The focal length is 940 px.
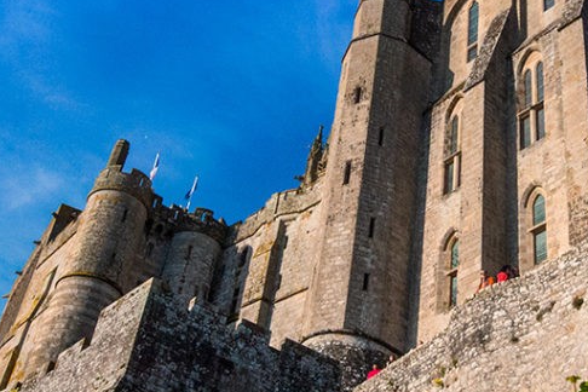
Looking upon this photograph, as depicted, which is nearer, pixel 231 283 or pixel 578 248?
pixel 578 248

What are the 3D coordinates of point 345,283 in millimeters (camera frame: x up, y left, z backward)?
(-2294, -1358, -24703)

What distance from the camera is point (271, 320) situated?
100ft

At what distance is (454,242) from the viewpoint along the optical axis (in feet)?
82.7

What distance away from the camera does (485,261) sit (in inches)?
895

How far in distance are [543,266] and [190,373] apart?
7.76 meters

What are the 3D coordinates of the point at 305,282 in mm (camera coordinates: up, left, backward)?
(-2748, -386, -30163)

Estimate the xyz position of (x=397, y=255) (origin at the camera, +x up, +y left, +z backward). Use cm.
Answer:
(-165, -286, -2585)

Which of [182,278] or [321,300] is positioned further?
[182,278]

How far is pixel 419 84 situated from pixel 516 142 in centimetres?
561

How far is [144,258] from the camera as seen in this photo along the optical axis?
36689 millimetres

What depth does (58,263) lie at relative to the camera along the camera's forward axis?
39478mm

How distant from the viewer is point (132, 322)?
18.4 m

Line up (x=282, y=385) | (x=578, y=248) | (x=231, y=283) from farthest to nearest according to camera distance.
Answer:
(x=231, y=283) > (x=282, y=385) > (x=578, y=248)

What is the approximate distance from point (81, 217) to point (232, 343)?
62.0 feet

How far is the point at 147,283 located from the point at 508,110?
40.4ft

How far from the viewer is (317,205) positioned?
33.7 meters

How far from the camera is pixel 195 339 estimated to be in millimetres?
18843

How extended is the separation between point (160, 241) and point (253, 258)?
17.3 ft

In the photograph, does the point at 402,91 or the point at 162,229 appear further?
the point at 162,229

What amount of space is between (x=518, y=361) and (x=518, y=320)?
0.70 m

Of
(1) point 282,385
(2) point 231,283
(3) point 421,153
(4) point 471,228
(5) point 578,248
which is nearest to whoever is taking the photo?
(5) point 578,248

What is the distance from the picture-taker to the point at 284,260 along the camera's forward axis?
32691 millimetres
